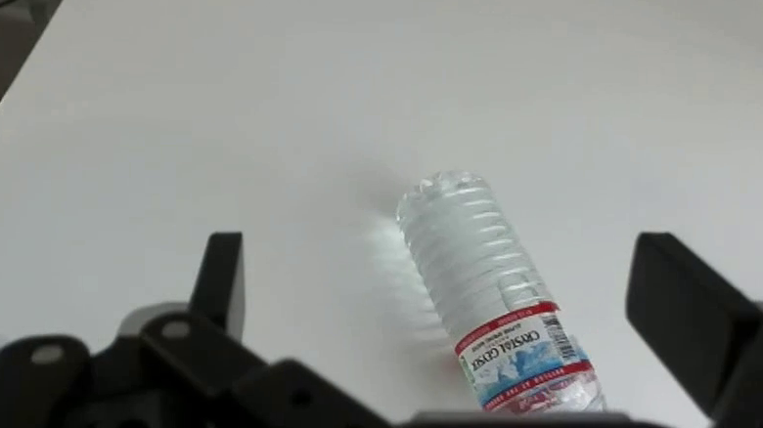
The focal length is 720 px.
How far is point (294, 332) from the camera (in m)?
0.423
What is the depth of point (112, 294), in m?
0.419
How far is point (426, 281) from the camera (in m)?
0.436
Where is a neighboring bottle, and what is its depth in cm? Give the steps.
Position in the image: (520, 357)
Edges: (446, 329), (541, 280)
Size in pixels = √((541 − 446)² + (329 − 280)²) = 107 px
Actual size ≈ 6.0 cm
Depth = focal length × actual size ÷ size in pixels = 720 × 6.0 ÷ 107 = 40.4 cm
